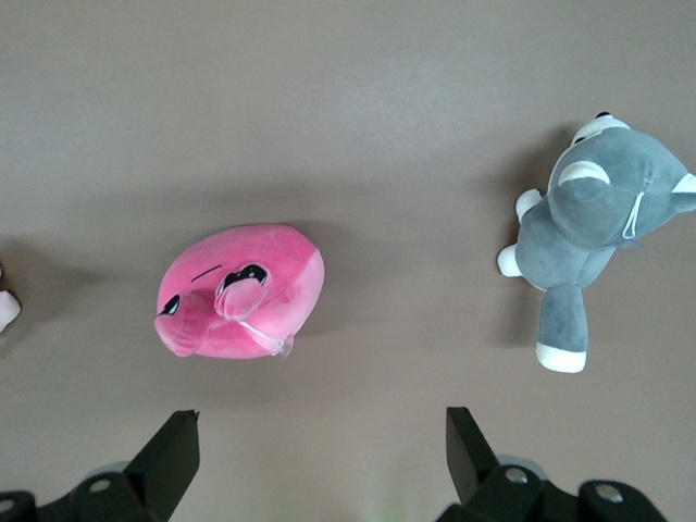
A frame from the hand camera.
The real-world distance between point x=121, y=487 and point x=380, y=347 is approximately 0.489 meters.
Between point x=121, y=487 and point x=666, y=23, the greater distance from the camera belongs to point x=666, y=23.
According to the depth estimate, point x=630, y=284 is 0.556 meters from the camera.
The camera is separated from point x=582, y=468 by 0.637 meters.
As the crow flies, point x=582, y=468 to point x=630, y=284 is 0.297 meters.
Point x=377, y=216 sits 0.529 meters from the camera.
